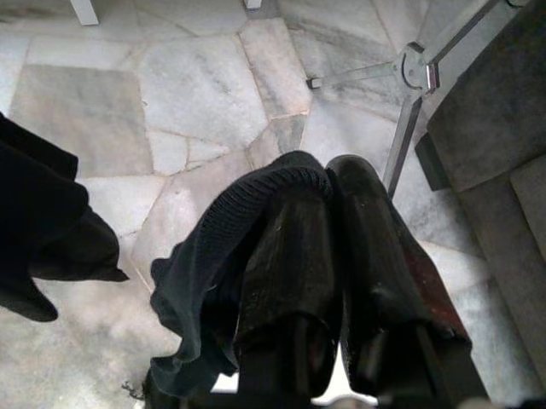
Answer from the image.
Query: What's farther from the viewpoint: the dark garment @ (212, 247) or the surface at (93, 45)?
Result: surface at (93, 45)
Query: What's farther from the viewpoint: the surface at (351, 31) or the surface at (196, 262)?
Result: surface at (351, 31)
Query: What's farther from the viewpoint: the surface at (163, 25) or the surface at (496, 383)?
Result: surface at (163, 25)
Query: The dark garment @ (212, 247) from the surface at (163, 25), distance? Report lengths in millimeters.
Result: 938
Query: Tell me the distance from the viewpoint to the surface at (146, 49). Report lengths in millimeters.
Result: 836
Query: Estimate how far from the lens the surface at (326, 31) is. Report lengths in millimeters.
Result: 955
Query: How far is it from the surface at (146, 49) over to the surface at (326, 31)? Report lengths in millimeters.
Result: 481
